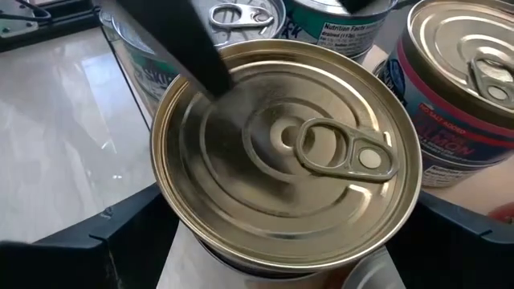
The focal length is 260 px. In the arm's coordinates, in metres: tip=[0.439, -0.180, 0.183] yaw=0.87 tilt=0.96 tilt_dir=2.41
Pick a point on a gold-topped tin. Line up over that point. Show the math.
Gold-topped tin: pixel (285, 152)
Going straight down, the gripper lands at: (281, 189)
Offset right in the picture ≈ -0.003 m
Offset up in the picture ≈ -0.004 m
Picture right, in the arm's axes = (cos(yaw), sin(yaw)) = (cos(0.87), sin(0.87)) = (0.645, 0.764)
Picture up, in the arm's axes = (-sin(yaw), cos(yaw)) = (-0.764, 0.645)
Move = offset right · picture right + offset up · picture up = -0.003 · (0.645, 0.764) + (-0.004) · (-0.764, 0.645) = (0.001, -0.005) m
Target = tip + move = (0.439, -0.180) + (0.001, -0.005) = (0.440, -0.185) m
Distance to move = √(0.001² + (-0.005)²) = 0.005 m
Lined up already (within 0.02 m)? 0.005 < 0.02, so yes
